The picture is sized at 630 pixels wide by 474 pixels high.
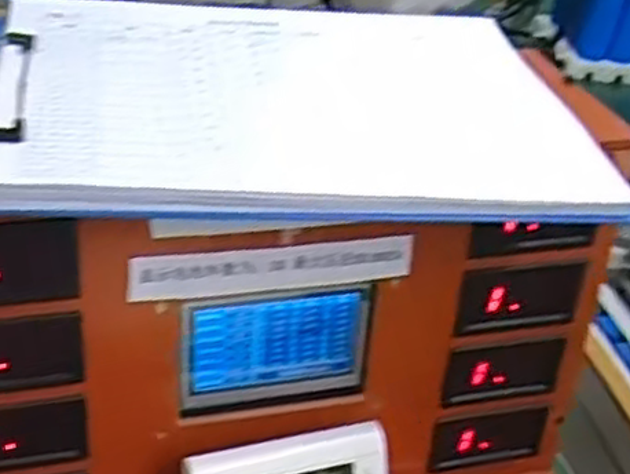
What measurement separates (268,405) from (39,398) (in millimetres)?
133

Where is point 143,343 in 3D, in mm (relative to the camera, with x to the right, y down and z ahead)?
(-88, 55, 454)

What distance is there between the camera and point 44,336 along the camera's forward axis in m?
0.433

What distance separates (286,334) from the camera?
0.492 m

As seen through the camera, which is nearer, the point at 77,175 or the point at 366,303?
the point at 77,175

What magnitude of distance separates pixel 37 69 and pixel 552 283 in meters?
0.309

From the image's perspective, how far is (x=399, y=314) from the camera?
0.509 metres

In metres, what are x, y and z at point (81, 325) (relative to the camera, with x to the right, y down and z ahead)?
(-0.116, 0.044, 0.438)

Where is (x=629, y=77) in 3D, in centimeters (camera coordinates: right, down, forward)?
(42.7, -21.4, 132.0)

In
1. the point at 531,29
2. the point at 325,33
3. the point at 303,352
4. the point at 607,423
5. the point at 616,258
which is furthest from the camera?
the point at 531,29

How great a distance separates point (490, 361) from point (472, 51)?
18.3 centimetres

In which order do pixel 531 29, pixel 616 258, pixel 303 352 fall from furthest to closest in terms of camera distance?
pixel 531 29
pixel 616 258
pixel 303 352

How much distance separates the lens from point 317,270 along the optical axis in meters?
0.476

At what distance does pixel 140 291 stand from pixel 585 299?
0.870ft

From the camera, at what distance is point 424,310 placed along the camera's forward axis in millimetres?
512

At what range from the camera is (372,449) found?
490 mm

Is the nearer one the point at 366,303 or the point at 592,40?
the point at 366,303

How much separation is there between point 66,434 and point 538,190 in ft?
0.882

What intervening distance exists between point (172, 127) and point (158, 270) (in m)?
0.071

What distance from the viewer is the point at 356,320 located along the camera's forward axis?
504 mm

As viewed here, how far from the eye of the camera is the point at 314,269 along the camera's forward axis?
1.557 ft

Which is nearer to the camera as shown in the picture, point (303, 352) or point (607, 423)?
point (303, 352)

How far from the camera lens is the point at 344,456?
0.488m
